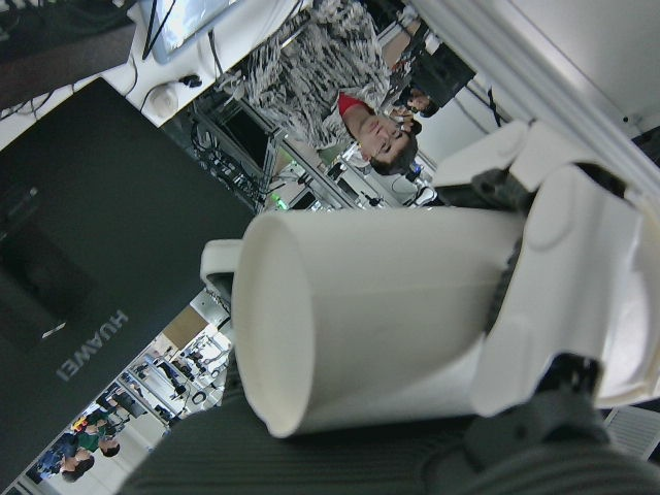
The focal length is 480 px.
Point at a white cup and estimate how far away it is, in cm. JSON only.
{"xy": [361, 306], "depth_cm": 10.7}
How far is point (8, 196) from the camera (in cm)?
61.1
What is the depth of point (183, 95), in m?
1.106
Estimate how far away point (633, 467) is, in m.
0.076
